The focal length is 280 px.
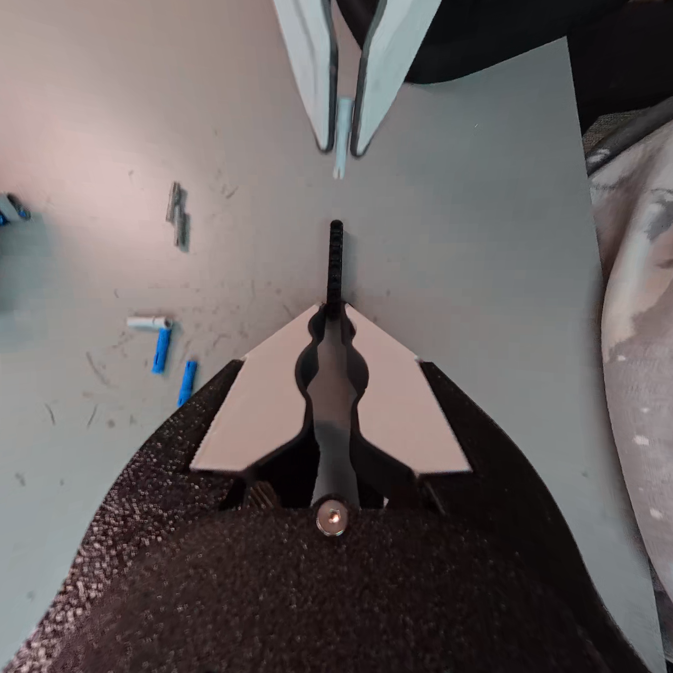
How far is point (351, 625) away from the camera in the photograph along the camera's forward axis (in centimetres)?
4.0

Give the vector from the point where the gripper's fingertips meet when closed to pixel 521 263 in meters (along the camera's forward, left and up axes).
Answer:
(0.003, -0.102, 0.026)

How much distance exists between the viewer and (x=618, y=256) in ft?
0.47

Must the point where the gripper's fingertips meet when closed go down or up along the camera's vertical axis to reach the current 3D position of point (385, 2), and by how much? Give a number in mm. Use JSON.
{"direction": "up", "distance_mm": 77}

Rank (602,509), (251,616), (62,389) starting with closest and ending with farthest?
(251,616)
(602,509)
(62,389)

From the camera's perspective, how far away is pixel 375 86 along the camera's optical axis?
0.09m

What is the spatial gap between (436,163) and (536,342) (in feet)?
0.38

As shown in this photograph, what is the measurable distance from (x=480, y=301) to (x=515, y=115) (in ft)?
0.38

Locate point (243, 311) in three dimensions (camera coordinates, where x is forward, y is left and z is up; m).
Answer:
(0.159, 0.053, 0.014)

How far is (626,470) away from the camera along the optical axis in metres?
0.13

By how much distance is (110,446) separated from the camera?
15.1 cm

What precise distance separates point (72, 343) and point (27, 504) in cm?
8.6

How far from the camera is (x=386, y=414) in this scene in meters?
0.08

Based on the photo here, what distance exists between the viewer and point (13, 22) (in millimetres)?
195

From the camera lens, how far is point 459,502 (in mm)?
58

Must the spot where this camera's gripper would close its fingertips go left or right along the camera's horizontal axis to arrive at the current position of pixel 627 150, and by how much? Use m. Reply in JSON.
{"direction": "right", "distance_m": 0.168}

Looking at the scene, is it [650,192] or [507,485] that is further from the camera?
[650,192]

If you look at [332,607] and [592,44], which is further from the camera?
[592,44]

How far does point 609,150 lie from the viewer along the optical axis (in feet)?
0.60

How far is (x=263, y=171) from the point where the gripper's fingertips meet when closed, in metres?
0.10

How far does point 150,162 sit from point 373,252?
0.492 ft

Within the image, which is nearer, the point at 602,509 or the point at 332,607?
the point at 332,607

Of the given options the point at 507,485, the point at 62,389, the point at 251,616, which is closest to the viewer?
the point at 251,616

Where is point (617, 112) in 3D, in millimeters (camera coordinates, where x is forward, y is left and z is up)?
(252, -252, 200)

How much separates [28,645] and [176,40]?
12.98 inches

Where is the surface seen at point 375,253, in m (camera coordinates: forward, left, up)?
(0.161, -0.022, 0.047)

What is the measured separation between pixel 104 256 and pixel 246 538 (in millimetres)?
190
